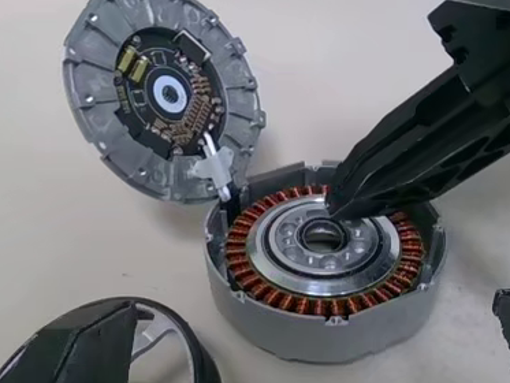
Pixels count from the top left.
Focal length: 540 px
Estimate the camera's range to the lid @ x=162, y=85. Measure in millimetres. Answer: 214 mm
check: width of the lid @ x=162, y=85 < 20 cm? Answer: yes
